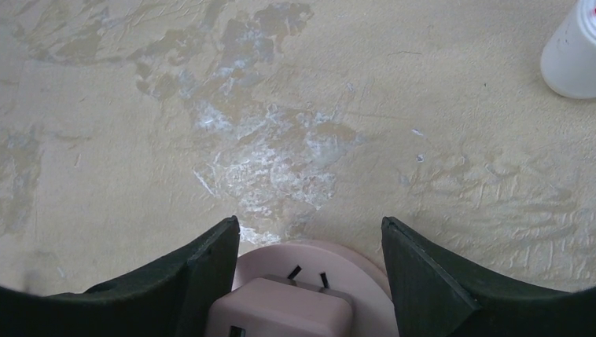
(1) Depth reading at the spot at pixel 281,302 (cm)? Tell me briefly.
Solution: Somewhere near 11.0 cm.
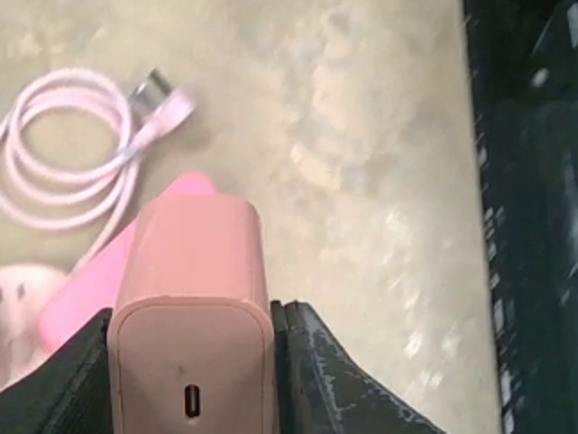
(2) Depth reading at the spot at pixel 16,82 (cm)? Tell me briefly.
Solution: Somewhere near 51.6 cm.
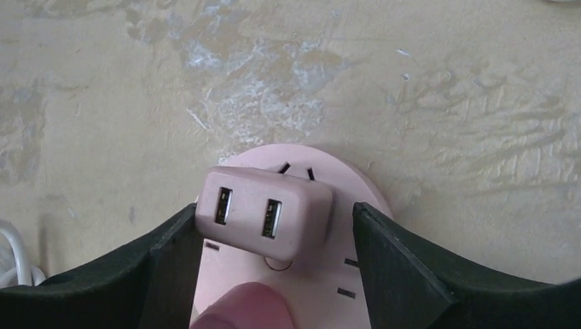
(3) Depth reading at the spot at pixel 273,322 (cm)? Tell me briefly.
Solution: Somewhere near 14.5 cm.
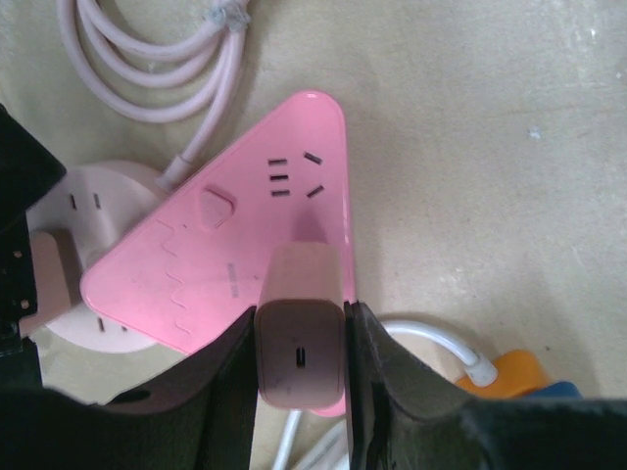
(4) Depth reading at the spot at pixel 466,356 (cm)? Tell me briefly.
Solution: Somewhere near 20.7 cm.
